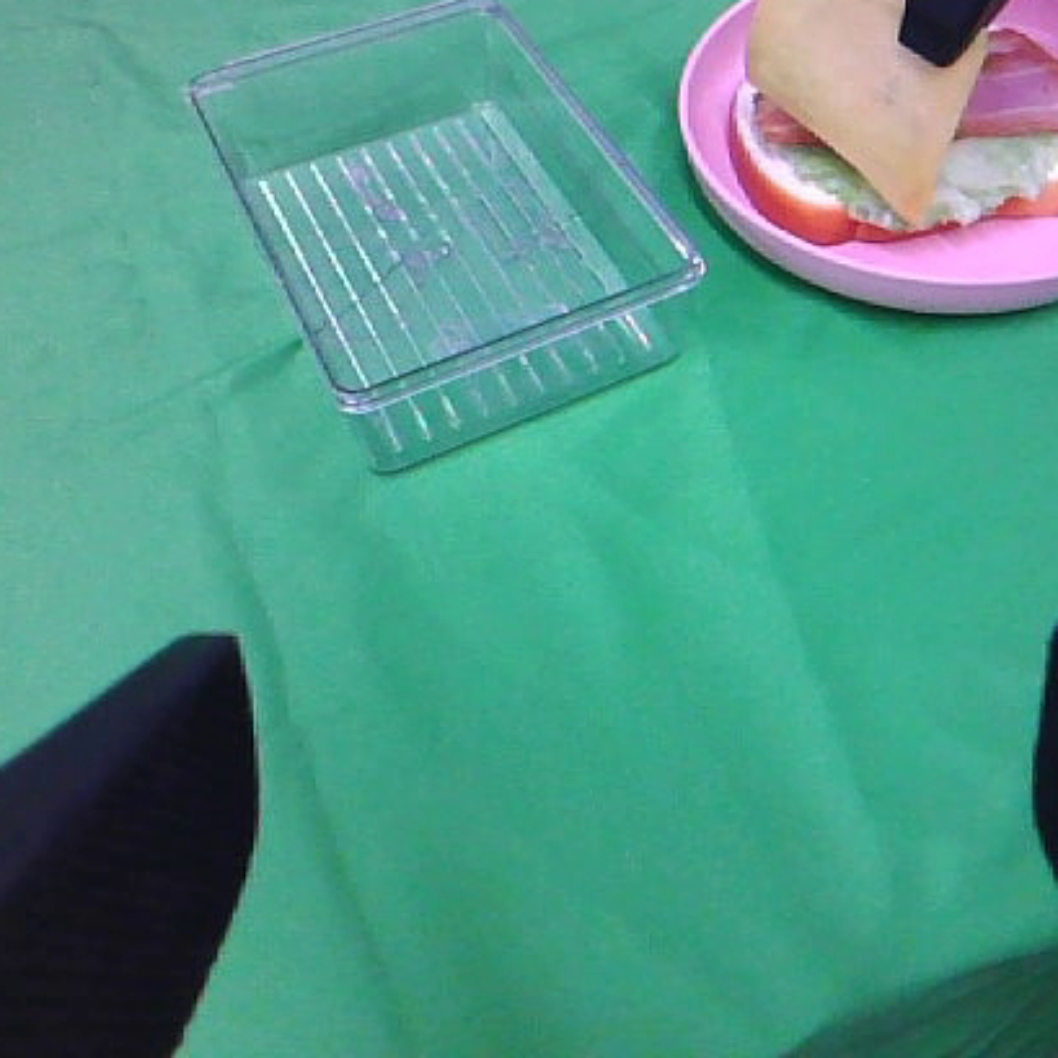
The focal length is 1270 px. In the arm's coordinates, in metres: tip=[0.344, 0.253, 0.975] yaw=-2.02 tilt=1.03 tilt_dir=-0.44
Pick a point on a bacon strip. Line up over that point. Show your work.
Bacon strip: at (1028, 94)
Spot straight below the gripper: below the picture
Gap right in the picture ≈ 0.156 m
Gap up in the picture ≈ 0.360 m
Picture right, in the arm's axes = (cos(yaw), sin(yaw)) = (cos(-2.02), sin(-2.02)) = (-0.434, -0.901)
Picture up, in the arm's axes = (-sin(yaw), cos(yaw)) = (0.901, -0.434)
Move = gap right · picture right + gap up · picture up = 0.156 · (-0.434, -0.901) + 0.360 · (0.901, -0.434) = (0.257, -0.297) m
Target = tip + move = (0.344, 0.253) + (0.257, -0.297) = (0.601, -0.044) m
Distance to move = √(0.257² + (-0.297)²) = 0.393 m
Lined up before moving (within 0.02 m)? 0.393 ≥ 0.02, so no
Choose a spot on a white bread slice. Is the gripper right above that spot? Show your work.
White bread slice: at (829, 55)
Spot straight below the gripper: below the picture
Gap right in the picture ≈ 0.071 m
Gap up in the picture ≈ 0.345 m
Picture right, in the arm's axes = (cos(yaw), sin(yaw)) = (cos(-2.02), sin(-2.02)) = (-0.434, -0.901)
Picture up, in the arm's axes = (-sin(yaw), cos(yaw)) = (0.901, -0.434)
Move = gap right · picture right + gap up · picture up = 0.071 · (-0.434, -0.901) + 0.345 · (0.901, -0.434) = (0.280, -0.214) m
Target = tip + move = (0.344, 0.253) + (0.280, -0.214) = (0.624, 0.039) m
Distance to move = √(0.280² + (-0.214)²) = 0.352 m
Lined up (within 0.02 m)? 0.352 ≥ 0.02, so no
